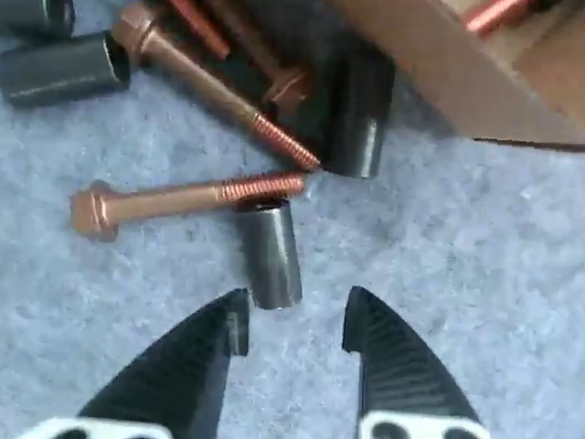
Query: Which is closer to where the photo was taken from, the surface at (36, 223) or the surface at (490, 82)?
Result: the surface at (490, 82)
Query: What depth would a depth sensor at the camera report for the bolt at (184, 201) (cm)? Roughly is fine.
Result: 13 cm
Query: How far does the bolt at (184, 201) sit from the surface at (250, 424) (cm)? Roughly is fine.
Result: 10 cm
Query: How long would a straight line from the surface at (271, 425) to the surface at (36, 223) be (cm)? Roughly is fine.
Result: 12 cm
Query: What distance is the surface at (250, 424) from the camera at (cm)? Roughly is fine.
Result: 17 cm
